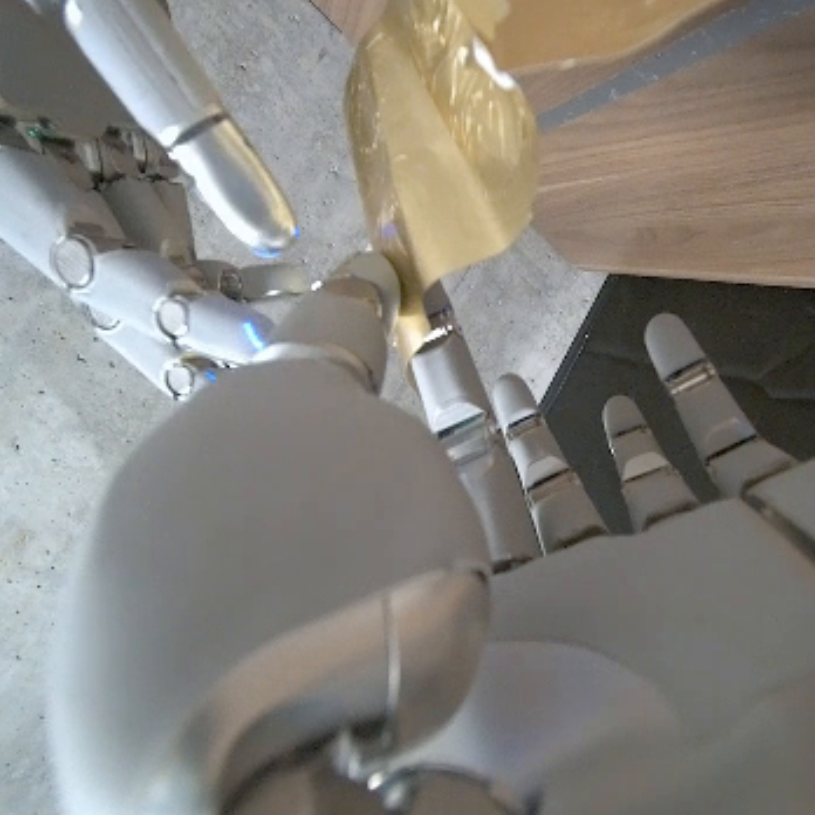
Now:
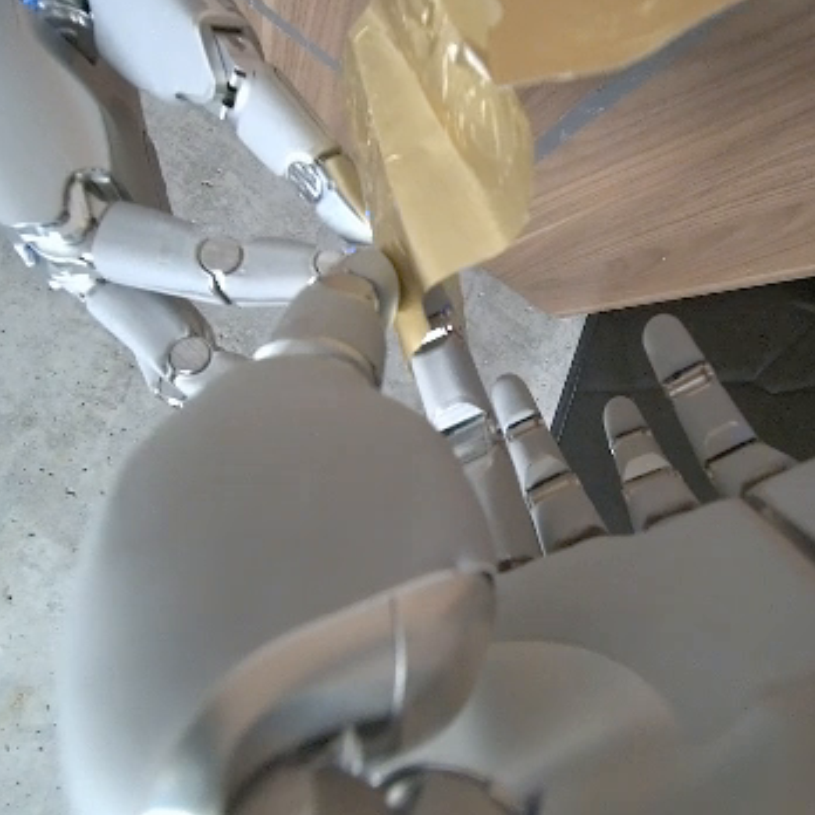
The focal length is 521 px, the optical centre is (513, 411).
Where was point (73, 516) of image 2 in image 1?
[82, 382]
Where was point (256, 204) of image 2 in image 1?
[289, 97]
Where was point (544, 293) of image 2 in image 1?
[569, 243]
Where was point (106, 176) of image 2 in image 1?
moved
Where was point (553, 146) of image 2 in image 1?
[600, 104]
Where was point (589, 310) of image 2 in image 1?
[610, 269]
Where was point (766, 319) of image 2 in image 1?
[782, 322]
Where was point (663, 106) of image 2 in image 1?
[719, 89]
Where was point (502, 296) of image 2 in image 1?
[527, 237]
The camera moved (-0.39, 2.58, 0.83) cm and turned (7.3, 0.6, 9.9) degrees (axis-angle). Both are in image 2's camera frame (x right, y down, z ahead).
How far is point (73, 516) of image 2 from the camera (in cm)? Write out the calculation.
Match in image 1: (82, 382)
Lens distortion: small, but non-square pixels can throw off triangulation
Estimated depth ≈ 64.7 cm
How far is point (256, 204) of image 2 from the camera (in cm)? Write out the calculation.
Match in image 1: (289, 97)
Lens distortion: small, but non-square pixels can throw off triangulation
Estimated depth ≈ 70.8 cm
